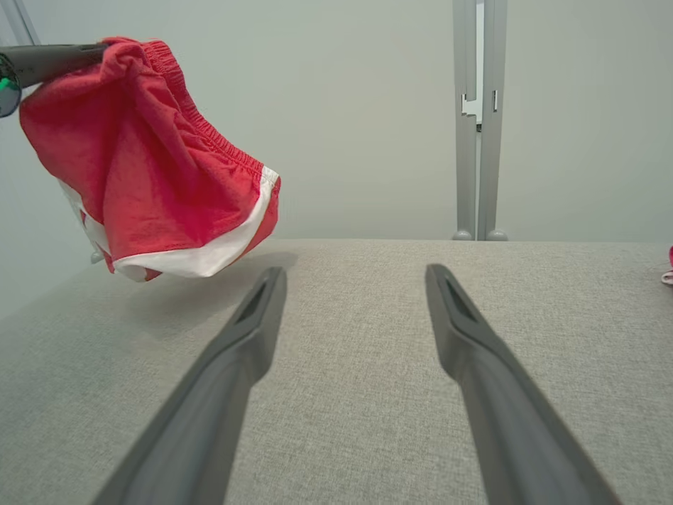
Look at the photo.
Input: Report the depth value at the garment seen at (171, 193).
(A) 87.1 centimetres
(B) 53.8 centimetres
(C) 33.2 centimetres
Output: C
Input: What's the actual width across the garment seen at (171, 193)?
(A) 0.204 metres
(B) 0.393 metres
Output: A
